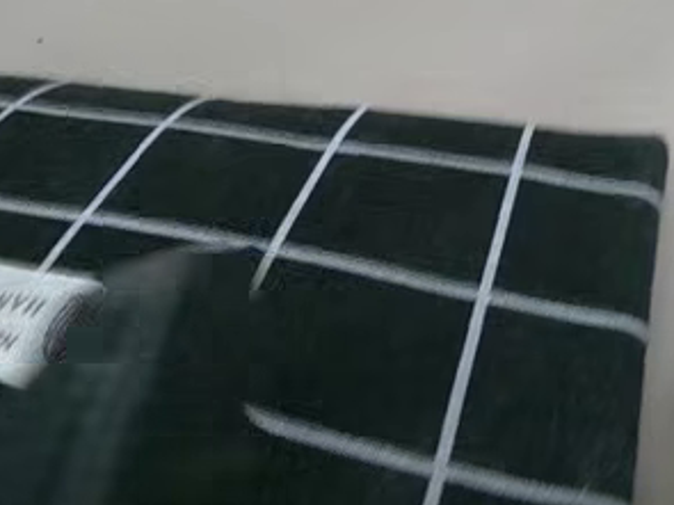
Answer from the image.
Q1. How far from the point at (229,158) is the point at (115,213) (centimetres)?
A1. Roughly 2.5 cm

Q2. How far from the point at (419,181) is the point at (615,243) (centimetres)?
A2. Roughly 4.0 cm

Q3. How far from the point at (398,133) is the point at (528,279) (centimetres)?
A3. Roughly 4.8 cm

